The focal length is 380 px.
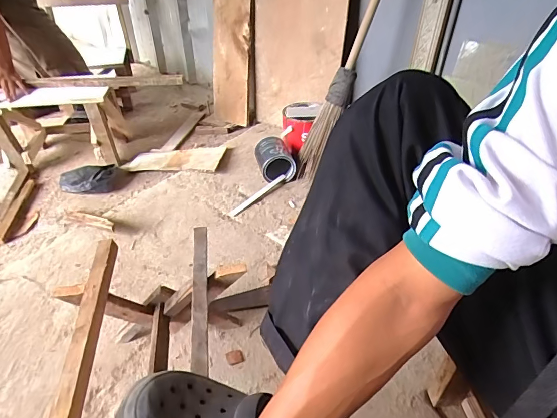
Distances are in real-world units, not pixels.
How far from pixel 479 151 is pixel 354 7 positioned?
45.19 inches

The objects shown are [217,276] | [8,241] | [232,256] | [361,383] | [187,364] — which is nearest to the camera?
[361,383]

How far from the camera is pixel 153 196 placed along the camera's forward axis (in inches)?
47.00

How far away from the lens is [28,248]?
41.76 inches

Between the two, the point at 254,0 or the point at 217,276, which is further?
the point at 254,0

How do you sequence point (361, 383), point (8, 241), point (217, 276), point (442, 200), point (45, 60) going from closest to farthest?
point (442, 200), point (361, 383), point (217, 276), point (8, 241), point (45, 60)

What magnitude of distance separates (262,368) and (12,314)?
586 mm

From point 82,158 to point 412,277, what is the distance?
1380 millimetres

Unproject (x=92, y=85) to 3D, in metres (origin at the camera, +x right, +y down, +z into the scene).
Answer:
(-0.618, -0.410, 1.268)

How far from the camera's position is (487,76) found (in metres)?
1.07

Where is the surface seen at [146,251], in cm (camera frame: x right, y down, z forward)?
(-34.9, 11.3, 100.3)

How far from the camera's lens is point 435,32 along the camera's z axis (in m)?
1.07

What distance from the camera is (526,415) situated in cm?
35.3

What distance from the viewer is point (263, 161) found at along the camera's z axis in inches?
46.22

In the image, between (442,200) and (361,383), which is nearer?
(442,200)

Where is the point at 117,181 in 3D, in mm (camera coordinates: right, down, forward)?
(-533, -92, 1259)

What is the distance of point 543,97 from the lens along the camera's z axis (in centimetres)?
24.6

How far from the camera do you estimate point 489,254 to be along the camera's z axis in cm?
26.5

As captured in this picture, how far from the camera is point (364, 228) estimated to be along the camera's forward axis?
1.371 ft

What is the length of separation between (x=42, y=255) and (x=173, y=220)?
342 millimetres

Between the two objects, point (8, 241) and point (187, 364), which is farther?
point (8, 241)

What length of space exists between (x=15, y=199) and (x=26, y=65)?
26.23 inches

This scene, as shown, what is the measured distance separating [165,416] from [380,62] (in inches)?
44.07
